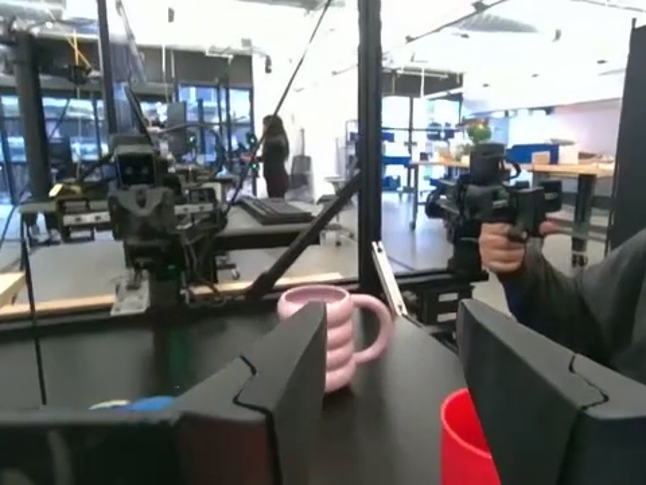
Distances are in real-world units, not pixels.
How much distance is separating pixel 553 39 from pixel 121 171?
552.4cm

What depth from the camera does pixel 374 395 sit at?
485mm

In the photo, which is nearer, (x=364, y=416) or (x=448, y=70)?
(x=364, y=416)

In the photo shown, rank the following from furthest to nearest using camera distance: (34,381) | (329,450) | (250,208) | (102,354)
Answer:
(250,208) → (102,354) → (34,381) → (329,450)

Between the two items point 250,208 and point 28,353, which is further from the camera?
point 250,208

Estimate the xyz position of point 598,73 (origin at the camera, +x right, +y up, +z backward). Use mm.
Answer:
(3121, 1916, -4699)

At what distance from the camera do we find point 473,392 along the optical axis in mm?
93

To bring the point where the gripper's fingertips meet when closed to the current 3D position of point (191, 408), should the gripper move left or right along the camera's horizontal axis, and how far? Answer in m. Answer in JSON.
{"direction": "left", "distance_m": 0.035}

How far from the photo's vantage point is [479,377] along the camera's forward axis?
0.293ft

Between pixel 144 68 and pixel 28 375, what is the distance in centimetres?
503.0

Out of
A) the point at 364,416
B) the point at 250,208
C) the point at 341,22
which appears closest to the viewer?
the point at 364,416

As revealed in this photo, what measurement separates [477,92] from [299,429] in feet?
18.167

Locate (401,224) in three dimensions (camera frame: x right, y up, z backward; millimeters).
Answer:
(963, 219, -5239)

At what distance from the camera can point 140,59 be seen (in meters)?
4.839

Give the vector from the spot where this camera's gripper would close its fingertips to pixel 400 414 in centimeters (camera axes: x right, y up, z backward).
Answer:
(6.3, -15.8, -33.7)

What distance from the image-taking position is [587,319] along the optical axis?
83.0cm

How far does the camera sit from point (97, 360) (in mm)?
585

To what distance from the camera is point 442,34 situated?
4.870 m

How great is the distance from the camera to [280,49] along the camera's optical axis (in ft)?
16.419

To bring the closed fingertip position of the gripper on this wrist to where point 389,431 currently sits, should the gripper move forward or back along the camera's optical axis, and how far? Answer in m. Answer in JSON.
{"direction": "forward", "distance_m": 0.309}

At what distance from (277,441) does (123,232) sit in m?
0.532

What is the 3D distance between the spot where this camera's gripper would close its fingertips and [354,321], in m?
0.604

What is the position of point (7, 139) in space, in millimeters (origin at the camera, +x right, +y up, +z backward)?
(-3307, 1082, -4806)

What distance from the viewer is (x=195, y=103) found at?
4.991 meters

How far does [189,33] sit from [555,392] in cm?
552.6

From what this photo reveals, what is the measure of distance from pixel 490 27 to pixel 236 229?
4.815 metres

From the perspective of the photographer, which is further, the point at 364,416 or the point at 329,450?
the point at 364,416
